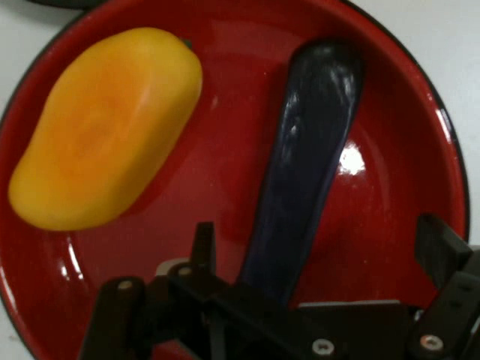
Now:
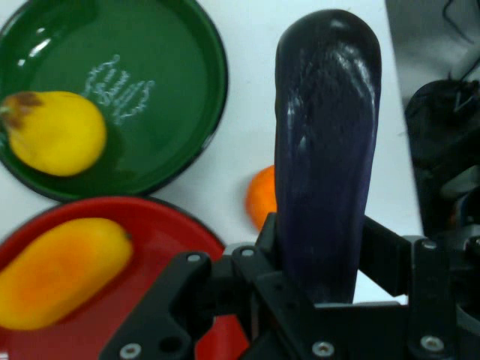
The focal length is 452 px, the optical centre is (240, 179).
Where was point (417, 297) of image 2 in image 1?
on the gripper
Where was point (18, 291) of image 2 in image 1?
[58, 168]
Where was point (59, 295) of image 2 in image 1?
[122, 157]
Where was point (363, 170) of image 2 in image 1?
moved
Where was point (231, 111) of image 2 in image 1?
out of view
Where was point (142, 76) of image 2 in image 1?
out of view
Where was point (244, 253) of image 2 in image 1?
on the gripper
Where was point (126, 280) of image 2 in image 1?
[207, 118]
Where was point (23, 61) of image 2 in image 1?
out of view
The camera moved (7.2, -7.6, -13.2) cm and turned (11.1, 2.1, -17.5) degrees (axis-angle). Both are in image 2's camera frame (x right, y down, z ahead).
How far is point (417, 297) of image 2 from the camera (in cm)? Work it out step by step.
In image 1: it moves with the camera, so can't triangulate
Depth by eye: about 11.3 cm
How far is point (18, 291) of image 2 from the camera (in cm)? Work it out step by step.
In image 1: (58, 168)
Lens distortion: small
Corrected for the turn = (58, 168) rotated by (-11.1, -2.1, 17.5) degrees = (37, 197)
Shift in y = 197 - 291 = -94 px
Pixels from centre = 197 - 179 = 18 px
Depth = (focal length * move down - pixels from centre * move ahead) / shift = (452 * (-7.6) - 18 * (-13.2)) / (-94) = (-3435.2 - (-237.6)) / (-94) = -3197.6 / (-94) = 34.0 cm
